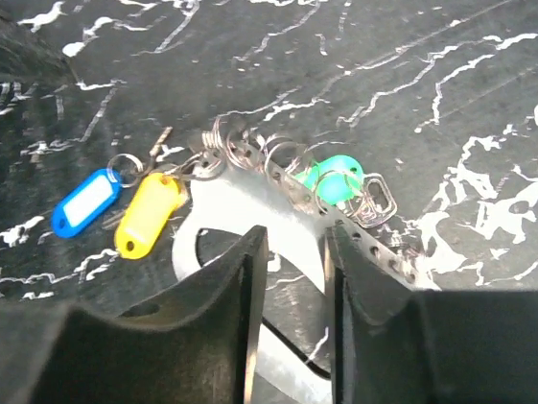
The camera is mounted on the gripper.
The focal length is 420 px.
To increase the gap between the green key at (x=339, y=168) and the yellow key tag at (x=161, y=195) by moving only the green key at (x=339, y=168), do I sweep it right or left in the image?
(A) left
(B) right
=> (B)
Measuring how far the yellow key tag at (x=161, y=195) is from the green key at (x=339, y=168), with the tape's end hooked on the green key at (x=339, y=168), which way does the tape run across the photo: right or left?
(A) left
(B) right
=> (A)
